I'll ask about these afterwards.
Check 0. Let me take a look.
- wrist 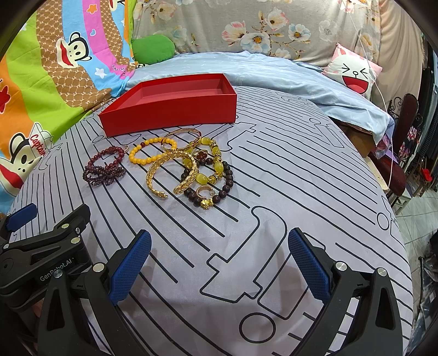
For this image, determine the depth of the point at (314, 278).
70 mm.
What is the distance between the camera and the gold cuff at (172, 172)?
193 mm.
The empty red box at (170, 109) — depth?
240 mm.
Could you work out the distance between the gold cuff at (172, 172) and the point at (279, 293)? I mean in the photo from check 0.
164 mm.
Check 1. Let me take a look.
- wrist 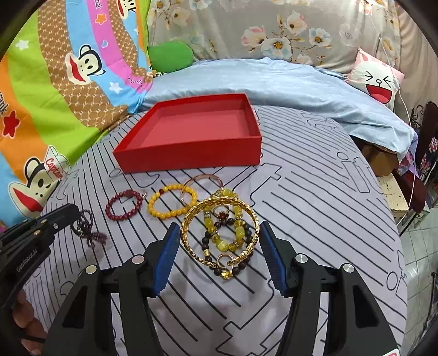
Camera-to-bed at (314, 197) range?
205 mm.
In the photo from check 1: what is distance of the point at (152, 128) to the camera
385 mm.
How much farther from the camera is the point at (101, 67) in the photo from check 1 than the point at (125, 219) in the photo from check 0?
287 mm.
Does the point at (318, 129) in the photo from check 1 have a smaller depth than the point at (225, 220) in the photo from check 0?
Nope.
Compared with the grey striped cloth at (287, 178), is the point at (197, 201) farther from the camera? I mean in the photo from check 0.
Nope.
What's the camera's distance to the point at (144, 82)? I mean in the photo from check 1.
627 mm.
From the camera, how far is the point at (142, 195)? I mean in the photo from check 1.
239 mm.
